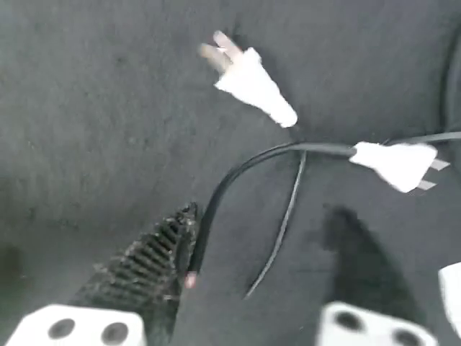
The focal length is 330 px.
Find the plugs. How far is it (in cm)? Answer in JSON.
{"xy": [253, 82], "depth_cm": 14.7}
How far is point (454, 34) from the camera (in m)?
0.154
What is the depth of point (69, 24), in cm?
15.6
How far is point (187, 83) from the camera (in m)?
0.167
